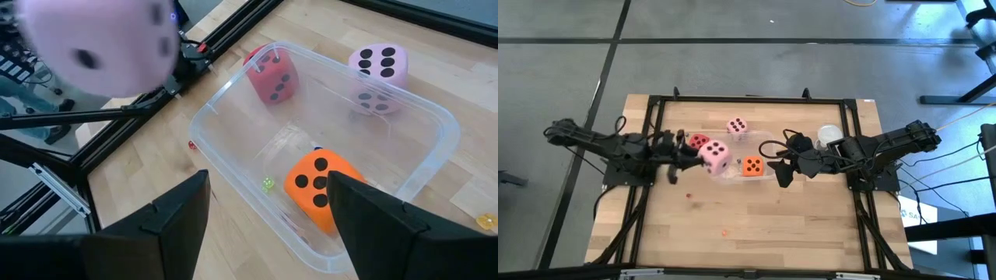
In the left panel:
In gripper terms, how much left/right and up/down until the tool tip points at the orange die located at (319, 183), in metres? 0.075 metres right and 0.102 metres down
tcp to the red die located at (270, 73) along the approach axis, how far
[metres] 0.324 metres
Tell me how much farther the gripper must advance to line up with the orange die located at (319, 183). [metres] 0.173 metres
